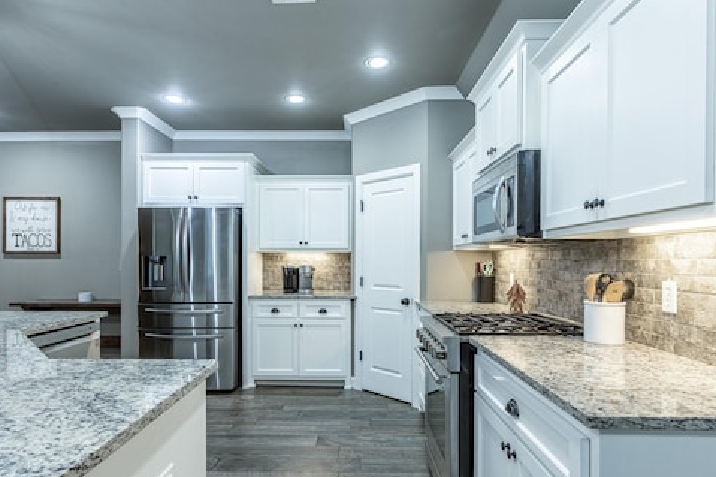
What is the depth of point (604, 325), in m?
1.824
